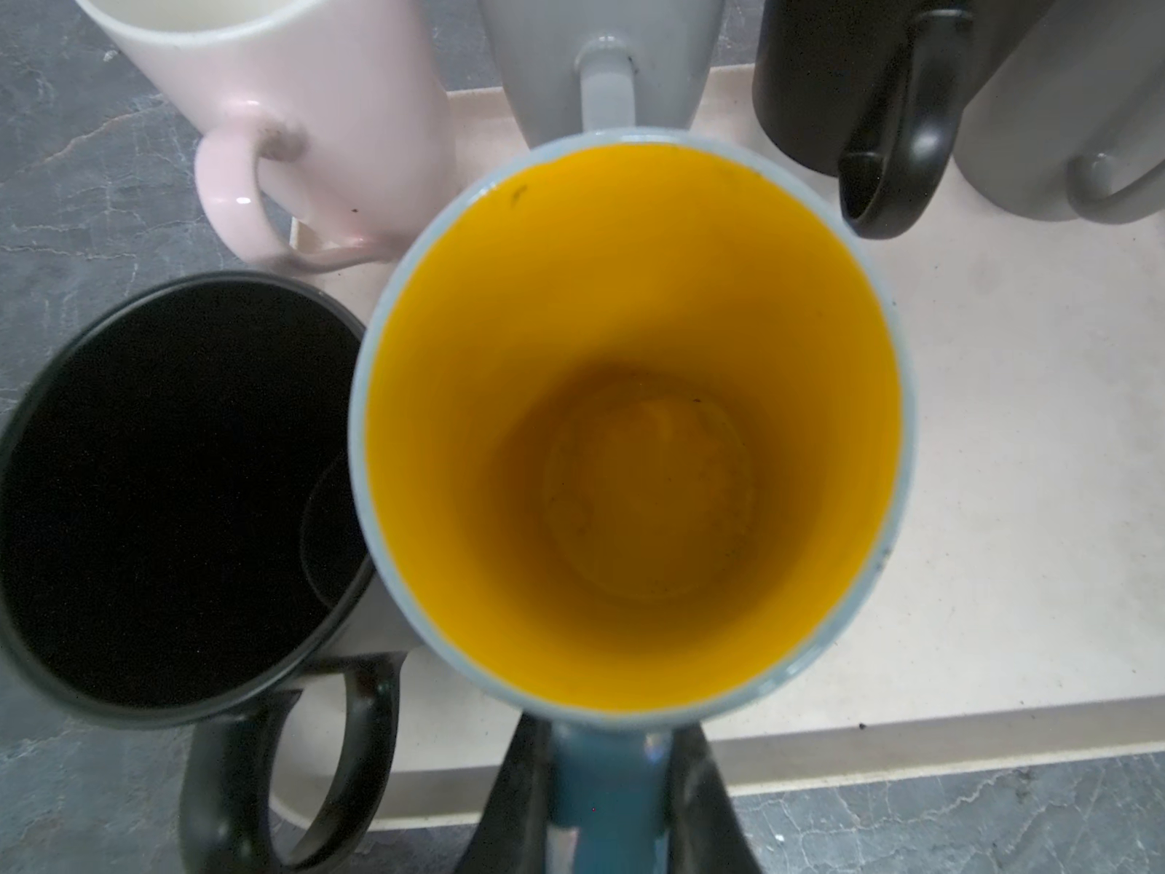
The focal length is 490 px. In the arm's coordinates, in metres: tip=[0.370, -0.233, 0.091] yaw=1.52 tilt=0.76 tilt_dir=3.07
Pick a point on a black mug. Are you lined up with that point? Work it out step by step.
Black mug: pixel (166, 493)
Where the gripper would land if lowered vertically: (607, 707)
Gap right in the picture ≈ -0.107 m
Gap up in the picture ≈ 0.042 m
Picture right, in the arm's axes = (cos(yaw), sin(yaw)) = (cos(1.52), sin(1.52)) = (0.051, 0.999)
Picture up, in the arm's axes = (-sin(yaw), cos(yaw)) = (-0.999, 0.051)
Move = gap right × picture right + gap up × picture up = -0.107 × (0.051, 0.999) + 0.042 × (-0.999, 0.051) = (-0.047, -0.105) m
New position = tip + move = (0.370, -0.233) + (-0.047, -0.105) = (0.323, -0.338) m
Distance to move = √((-0.047)² + (-0.105)²) = 0.115 m
Lined up (within 0.02 m)? 0.115 ≥ 0.02, so no
